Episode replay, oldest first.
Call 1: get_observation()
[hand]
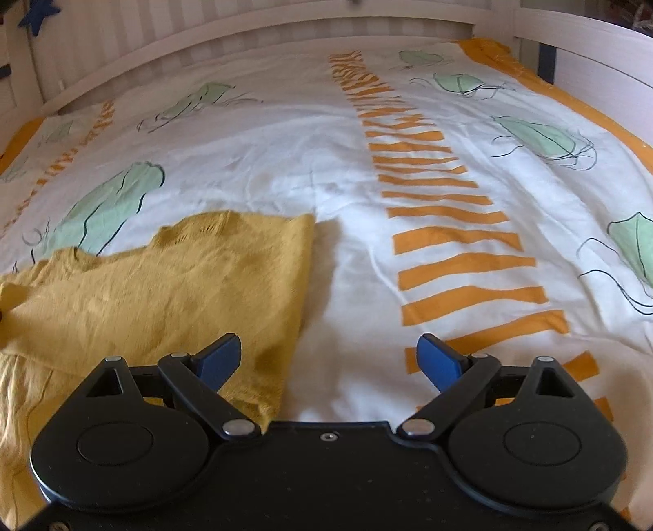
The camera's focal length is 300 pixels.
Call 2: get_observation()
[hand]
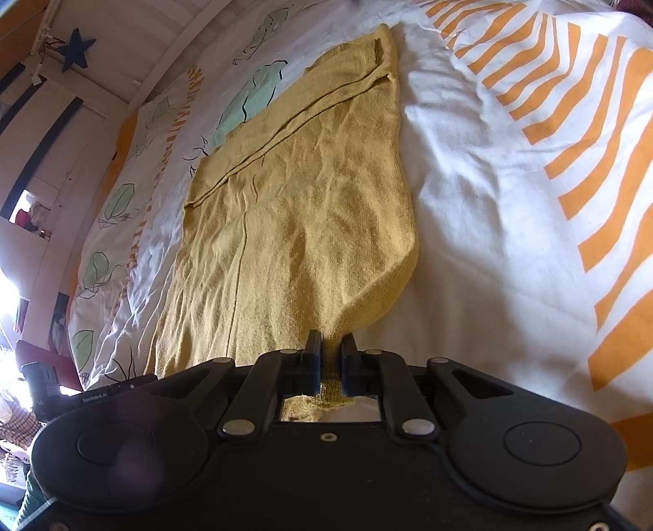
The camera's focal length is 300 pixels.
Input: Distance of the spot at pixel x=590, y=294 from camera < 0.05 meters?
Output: nope
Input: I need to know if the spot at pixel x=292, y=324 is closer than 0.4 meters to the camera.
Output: yep
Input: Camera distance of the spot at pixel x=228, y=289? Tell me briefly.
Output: Around 0.296 meters.
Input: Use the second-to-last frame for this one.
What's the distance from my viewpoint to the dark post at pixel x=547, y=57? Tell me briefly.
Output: Estimated at 0.518 meters.
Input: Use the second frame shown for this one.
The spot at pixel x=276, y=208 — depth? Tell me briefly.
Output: Looks like 0.287 meters.
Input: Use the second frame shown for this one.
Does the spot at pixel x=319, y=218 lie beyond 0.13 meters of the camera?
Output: yep
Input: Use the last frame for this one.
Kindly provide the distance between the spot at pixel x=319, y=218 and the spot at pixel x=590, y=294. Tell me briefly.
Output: About 0.199 meters.
